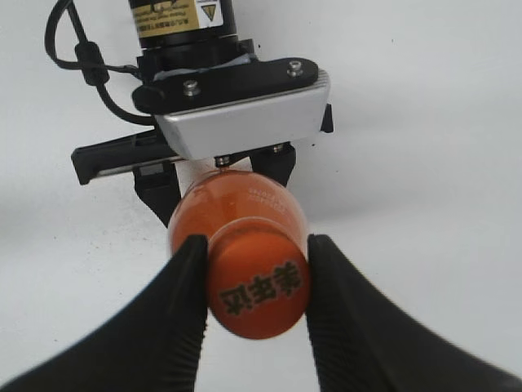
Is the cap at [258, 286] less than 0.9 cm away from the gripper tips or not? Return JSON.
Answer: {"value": false}
